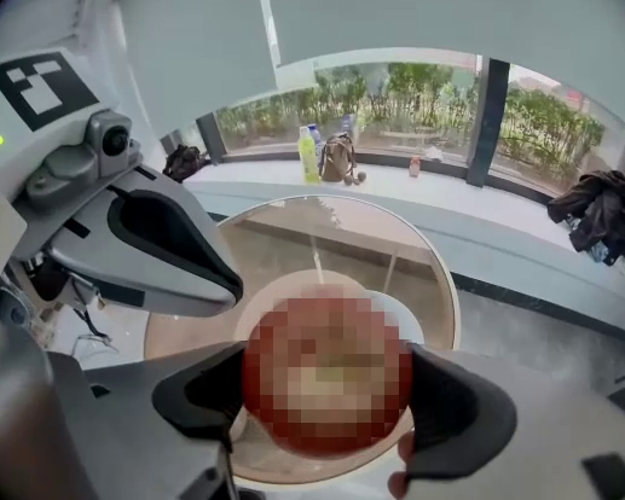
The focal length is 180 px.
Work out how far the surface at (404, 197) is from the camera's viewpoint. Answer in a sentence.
The distance from the camera to the surface at (404, 197) is 612 millimeters.
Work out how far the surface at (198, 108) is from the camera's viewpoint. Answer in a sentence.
The distance from the camera to the surface at (198, 108) is 986 millimeters.
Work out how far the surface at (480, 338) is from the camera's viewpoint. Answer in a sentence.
The distance from the camera to the surface at (480, 338) is 549 millimeters.
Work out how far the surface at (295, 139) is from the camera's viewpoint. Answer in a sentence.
The distance from the camera to the surface at (295, 139) is 1082 millimeters.
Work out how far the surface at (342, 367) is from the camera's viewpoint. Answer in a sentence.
The distance from the camera to the surface at (342, 367) is 60 millimeters.
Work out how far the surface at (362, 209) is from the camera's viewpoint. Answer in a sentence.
The distance from the camera to the surface at (362, 209) is 482 millimeters.
